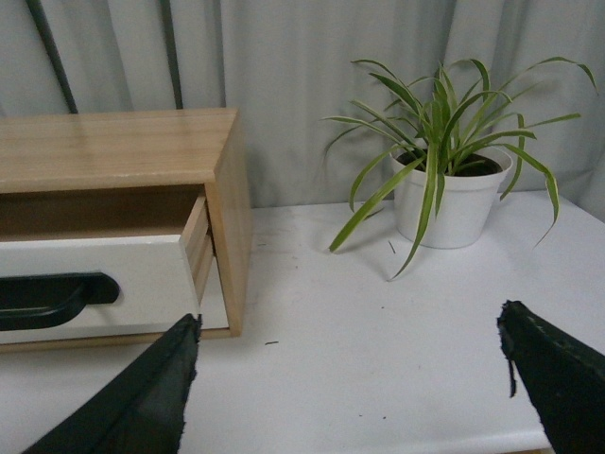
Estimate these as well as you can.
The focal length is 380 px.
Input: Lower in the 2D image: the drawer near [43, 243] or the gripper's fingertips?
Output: the gripper's fingertips
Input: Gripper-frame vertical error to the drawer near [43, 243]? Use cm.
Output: down by 7.5 centimetres
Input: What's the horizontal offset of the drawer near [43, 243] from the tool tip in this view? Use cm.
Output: left by 19.9 centimetres
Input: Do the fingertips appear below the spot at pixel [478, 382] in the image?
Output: no
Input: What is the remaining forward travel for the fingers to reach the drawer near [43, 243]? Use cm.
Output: 15.6 centimetres
